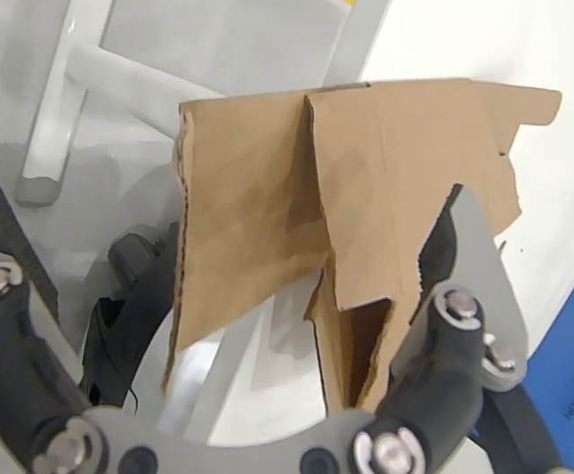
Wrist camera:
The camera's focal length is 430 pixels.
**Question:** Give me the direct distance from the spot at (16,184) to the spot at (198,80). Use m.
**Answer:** 0.371 m

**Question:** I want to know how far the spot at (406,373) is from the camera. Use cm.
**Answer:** 8.3 cm

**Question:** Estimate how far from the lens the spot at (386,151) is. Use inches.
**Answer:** 6.1 in

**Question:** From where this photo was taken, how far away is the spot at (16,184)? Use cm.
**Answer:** 63.1 cm

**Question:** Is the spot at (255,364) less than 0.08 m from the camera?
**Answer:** no

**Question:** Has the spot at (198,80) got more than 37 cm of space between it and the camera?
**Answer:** yes

